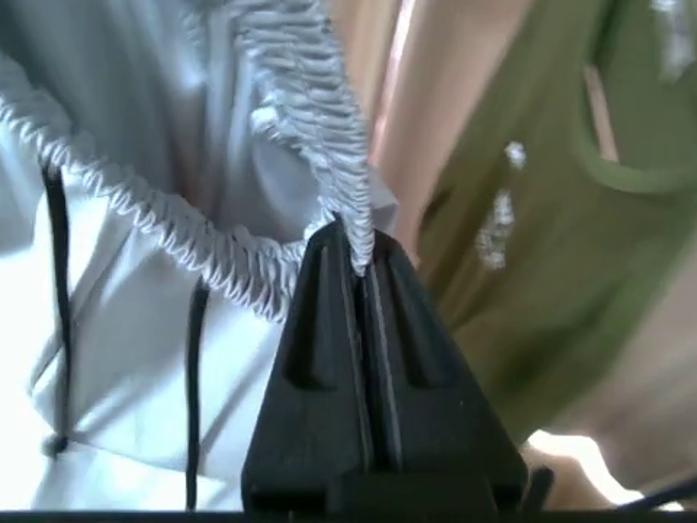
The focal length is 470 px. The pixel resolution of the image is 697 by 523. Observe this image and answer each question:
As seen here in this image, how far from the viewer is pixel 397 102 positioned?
803mm

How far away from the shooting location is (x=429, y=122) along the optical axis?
0.80m

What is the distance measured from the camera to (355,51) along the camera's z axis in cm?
77.7

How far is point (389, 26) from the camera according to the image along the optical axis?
71.6cm
